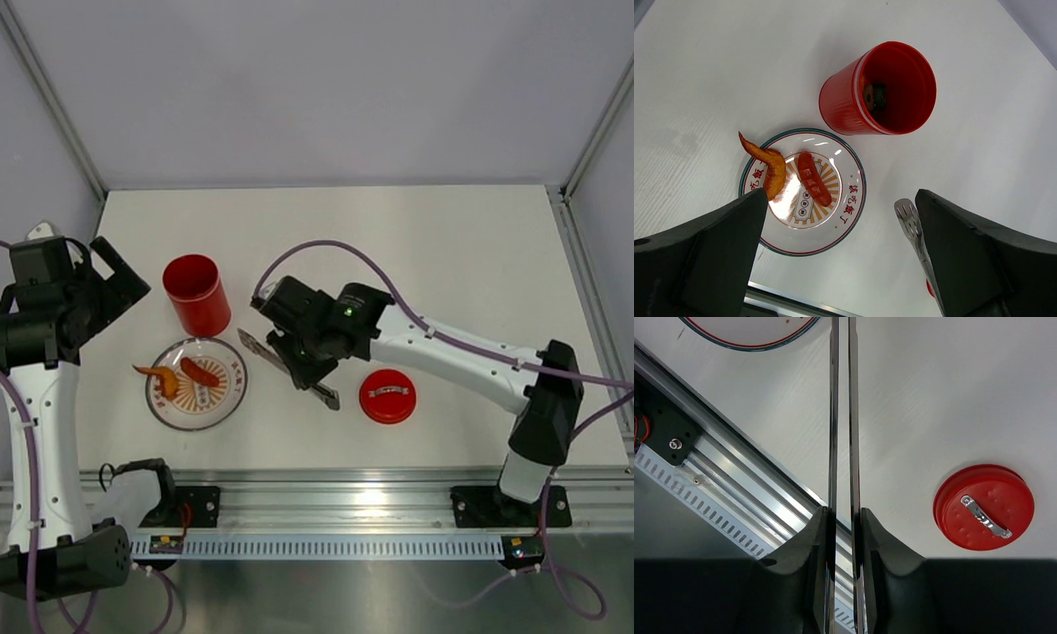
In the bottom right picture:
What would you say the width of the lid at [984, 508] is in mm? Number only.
105
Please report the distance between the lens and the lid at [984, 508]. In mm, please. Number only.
289
